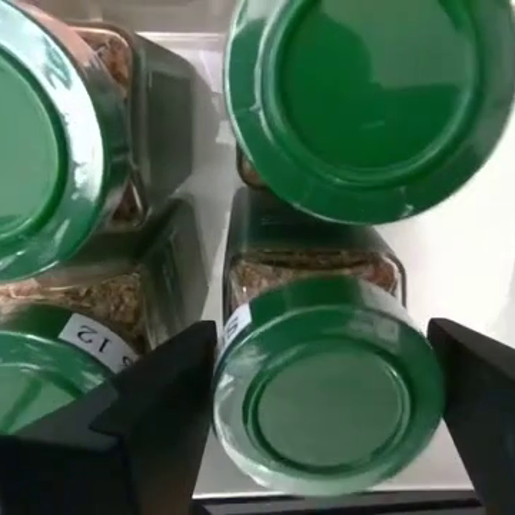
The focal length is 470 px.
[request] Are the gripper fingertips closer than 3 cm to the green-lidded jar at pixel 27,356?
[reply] no
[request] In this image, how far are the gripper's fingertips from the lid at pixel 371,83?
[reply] 6.1 cm
